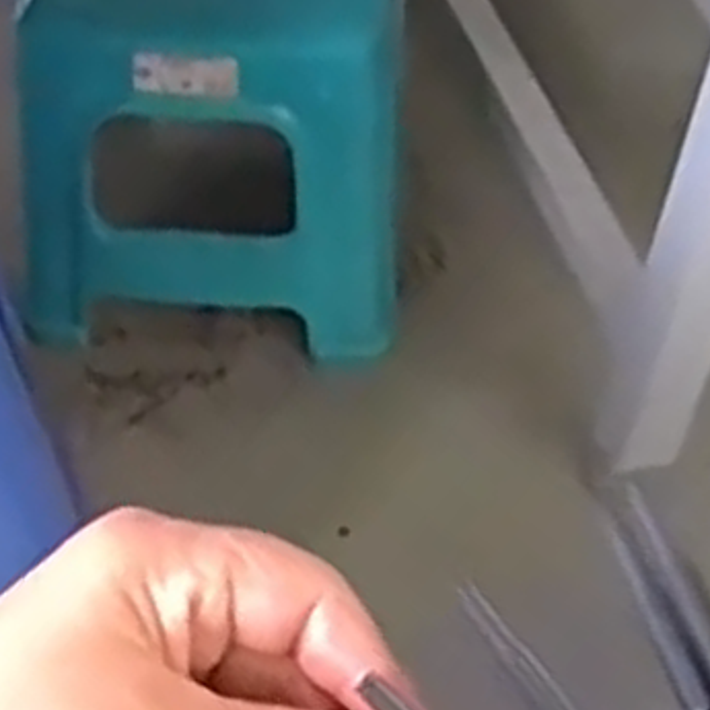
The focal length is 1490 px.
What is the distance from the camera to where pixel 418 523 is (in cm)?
105.3

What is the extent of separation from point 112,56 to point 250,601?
2.126 feet

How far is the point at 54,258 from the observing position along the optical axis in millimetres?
1024

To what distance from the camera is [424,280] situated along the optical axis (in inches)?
45.31

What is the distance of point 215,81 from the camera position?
3.004 feet

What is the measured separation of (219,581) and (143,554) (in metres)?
0.02

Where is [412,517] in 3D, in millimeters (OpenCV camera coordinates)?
(39, 115, 1054)

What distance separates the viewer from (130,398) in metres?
1.08

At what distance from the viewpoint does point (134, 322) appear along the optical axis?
3.656 ft

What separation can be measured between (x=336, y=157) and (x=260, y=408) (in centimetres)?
21.0

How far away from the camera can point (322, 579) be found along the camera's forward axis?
0.33 meters

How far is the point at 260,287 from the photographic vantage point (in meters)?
1.04

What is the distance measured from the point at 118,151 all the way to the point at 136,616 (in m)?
0.93

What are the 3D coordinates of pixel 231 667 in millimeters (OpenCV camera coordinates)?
(-28, 72, 339)

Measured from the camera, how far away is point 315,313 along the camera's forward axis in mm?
1067

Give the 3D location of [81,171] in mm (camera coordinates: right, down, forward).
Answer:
(-182, -122, 978)
